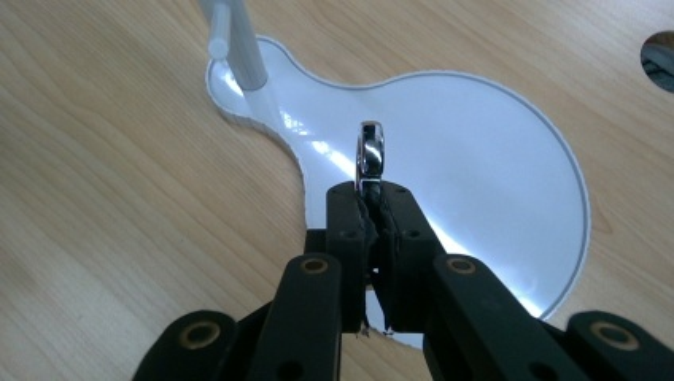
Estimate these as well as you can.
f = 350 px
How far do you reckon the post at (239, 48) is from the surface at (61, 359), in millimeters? 203
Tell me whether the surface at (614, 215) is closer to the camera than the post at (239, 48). no
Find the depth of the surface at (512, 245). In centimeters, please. 20.0
